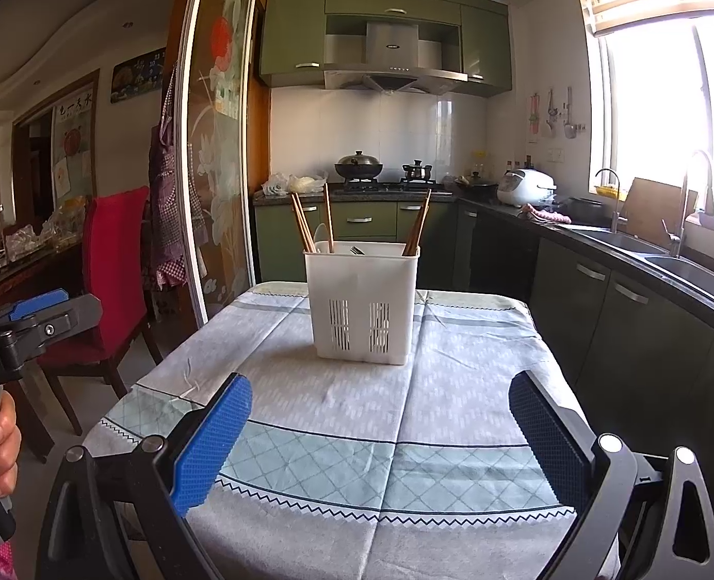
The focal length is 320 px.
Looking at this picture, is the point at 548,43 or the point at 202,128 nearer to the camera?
the point at 202,128

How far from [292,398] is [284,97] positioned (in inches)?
92.64

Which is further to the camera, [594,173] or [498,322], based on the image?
[594,173]

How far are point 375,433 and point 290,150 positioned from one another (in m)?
2.295

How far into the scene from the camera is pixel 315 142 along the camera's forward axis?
2.189 meters

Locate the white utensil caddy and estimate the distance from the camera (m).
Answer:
(361, 306), 0.404 m

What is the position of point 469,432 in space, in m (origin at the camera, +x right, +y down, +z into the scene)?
(0.121, 0.157, 0.307)

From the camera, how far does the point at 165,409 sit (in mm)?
328

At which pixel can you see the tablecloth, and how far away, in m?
(359, 404), 0.362 m

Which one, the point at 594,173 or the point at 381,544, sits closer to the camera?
the point at 381,544

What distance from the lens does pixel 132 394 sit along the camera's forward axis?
34.7cm

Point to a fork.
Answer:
[357,250]

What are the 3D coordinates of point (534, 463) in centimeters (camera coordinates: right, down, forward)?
(17.8, 17.8, 25.1)

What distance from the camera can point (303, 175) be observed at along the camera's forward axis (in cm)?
226.5

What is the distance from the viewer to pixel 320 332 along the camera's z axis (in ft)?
1.432

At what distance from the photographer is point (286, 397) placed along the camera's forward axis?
1.229 ft

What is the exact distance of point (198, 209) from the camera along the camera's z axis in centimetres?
107.4

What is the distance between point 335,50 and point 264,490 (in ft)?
8.531

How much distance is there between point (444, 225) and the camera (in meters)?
1.941

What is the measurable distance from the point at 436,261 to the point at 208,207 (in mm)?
1431
